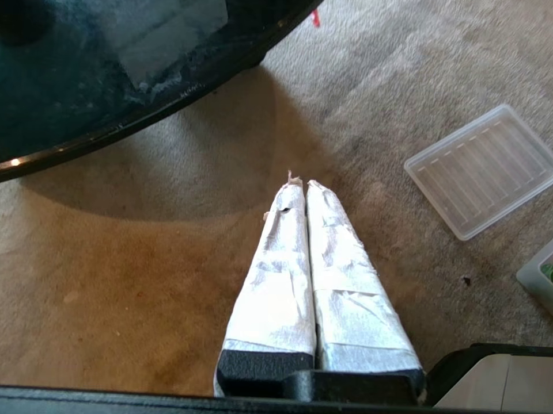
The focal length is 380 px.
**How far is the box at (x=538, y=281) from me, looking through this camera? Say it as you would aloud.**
sixty-two centimetres

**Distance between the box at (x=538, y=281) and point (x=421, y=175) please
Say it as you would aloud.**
twenty-six centimetres

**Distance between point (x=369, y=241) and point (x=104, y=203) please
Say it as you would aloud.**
fifty centimetres

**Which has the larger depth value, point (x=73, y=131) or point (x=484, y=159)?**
point (x=484, y=159)

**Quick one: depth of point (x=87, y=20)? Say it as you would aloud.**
thirty centimetres

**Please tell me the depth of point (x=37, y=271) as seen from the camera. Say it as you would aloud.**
sixty-six centimetres

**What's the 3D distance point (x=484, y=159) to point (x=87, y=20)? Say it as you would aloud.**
seventy-one centimetres

